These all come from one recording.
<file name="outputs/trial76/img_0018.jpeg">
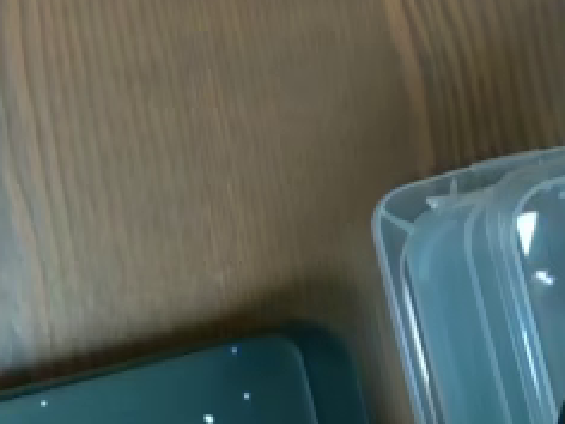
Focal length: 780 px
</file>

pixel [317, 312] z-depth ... 36 centimetres.
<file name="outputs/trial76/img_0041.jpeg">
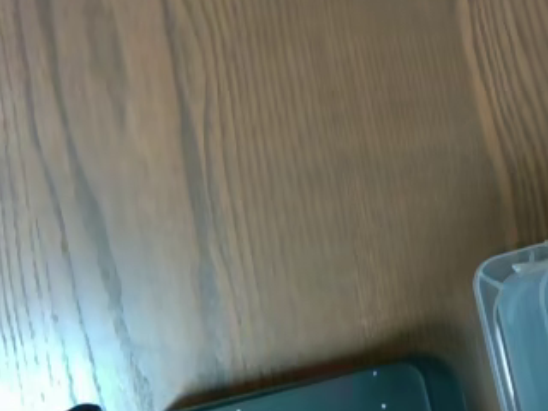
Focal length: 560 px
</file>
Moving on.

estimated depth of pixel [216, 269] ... 34 centimetres.
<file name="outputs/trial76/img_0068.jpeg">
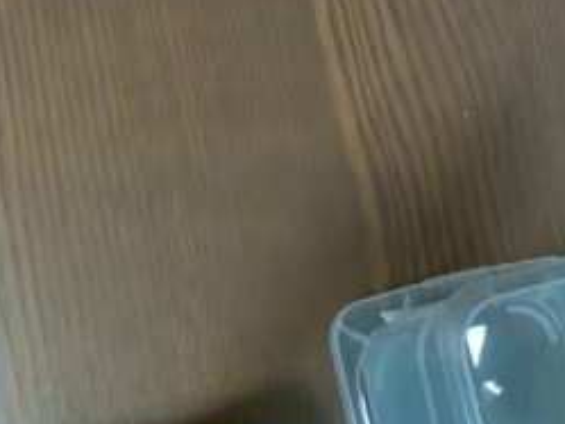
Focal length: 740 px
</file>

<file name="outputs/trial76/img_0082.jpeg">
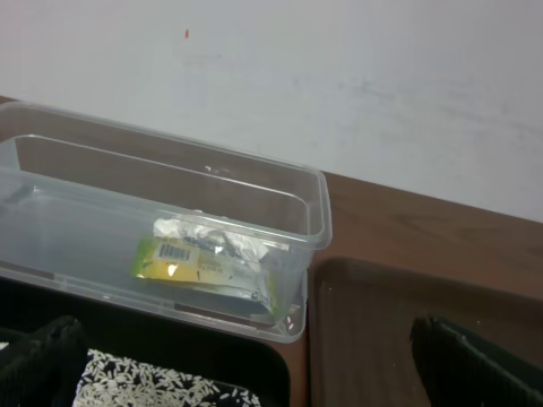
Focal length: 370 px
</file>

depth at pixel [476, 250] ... 50 centimetres.
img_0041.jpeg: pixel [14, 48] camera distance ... 36 centimetres.
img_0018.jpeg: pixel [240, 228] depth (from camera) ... 35 centimetres.
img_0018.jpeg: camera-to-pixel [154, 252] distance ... 34 centimetres.
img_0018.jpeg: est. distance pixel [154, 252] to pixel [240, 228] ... 4 centimetres.
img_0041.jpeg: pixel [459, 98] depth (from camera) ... 37 centimetres.
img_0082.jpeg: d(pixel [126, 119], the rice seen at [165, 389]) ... 50 centimetres.
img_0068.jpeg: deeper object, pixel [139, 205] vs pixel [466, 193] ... Pixel [466, 193].
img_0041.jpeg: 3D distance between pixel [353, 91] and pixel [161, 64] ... 12 centimetres.
